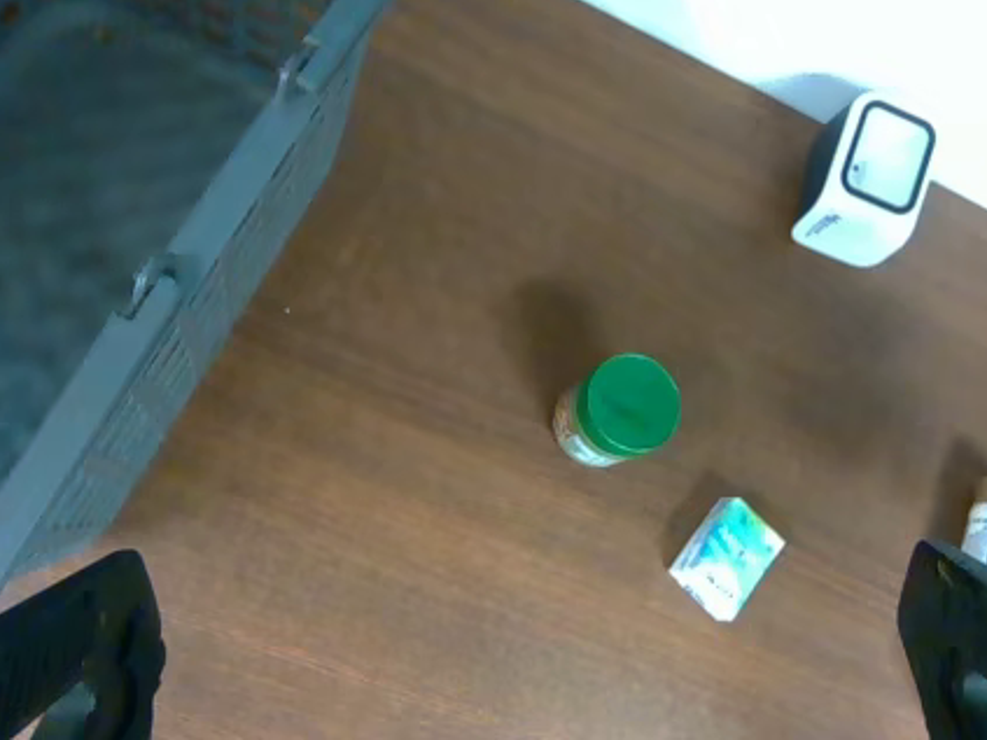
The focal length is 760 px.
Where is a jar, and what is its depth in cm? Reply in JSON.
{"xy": [617, 414], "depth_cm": 50.0}
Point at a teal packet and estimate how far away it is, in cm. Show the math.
Location: (726, 556)
Endpoints: (695, 601), (756, 516)
Apparent span = sqrt((756 - 695)^2 + (601 - 516)^2) = 105 px
Physical span ≈ 7.6 cm
Depth = focal length * physical span / apparent span = 760 * 7.6 / 105 = 55.0 cm
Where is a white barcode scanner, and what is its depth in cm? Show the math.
Location: (876, 143)
Endpoints: (845, 263), (887, 96)
Apparent span = sqrt((887 - 845)^2 + (263 - 96)^2) = 172 px
Physical span ≈ 14.6 cm
Depth = focal length * physical span / apparent span = 760 * 14.6 / 172 = 64.5 cm
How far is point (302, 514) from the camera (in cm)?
50.7
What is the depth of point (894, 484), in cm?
63.3
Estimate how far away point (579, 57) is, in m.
0.68
